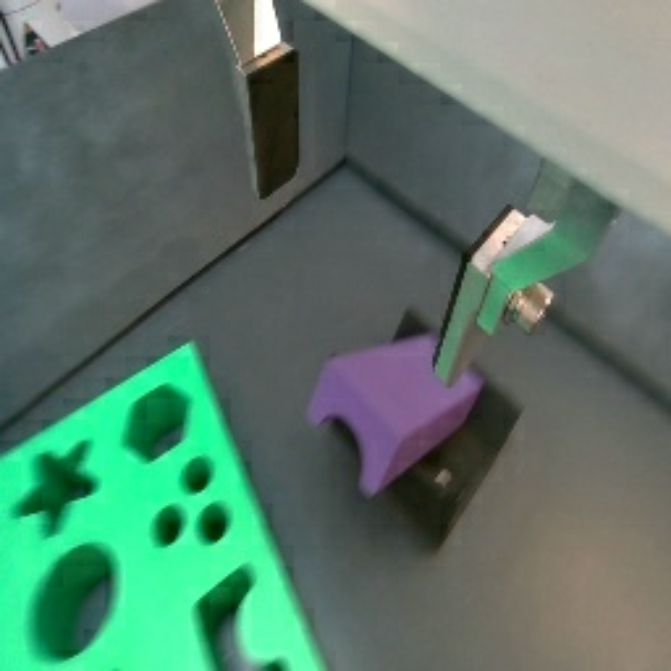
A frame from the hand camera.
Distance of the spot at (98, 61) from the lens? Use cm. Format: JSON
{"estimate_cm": 40.9}
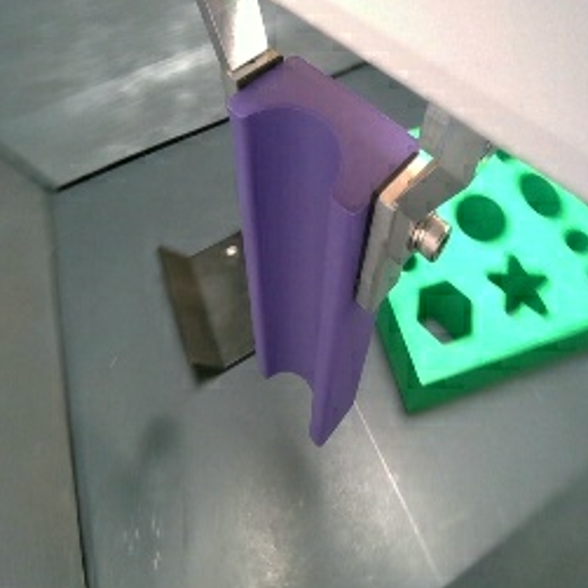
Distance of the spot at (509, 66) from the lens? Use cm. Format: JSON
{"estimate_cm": 6.1}
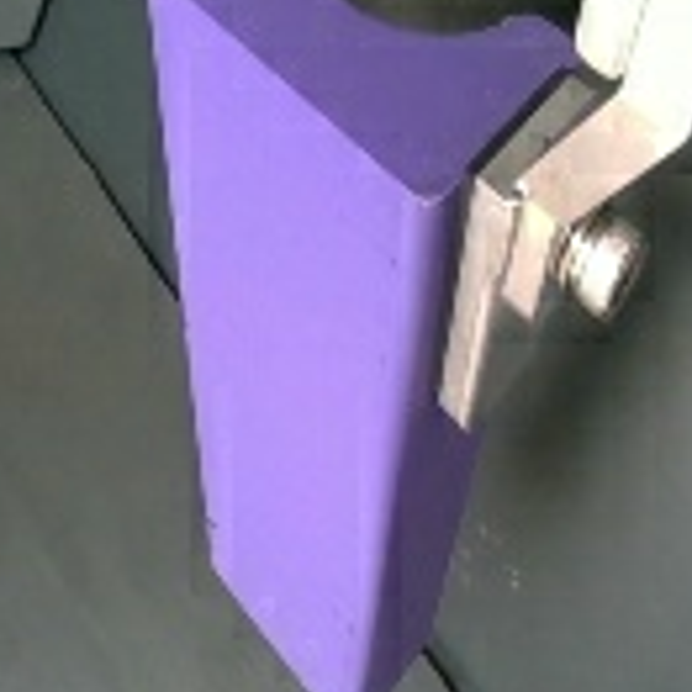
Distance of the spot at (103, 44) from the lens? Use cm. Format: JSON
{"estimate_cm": 49.8}
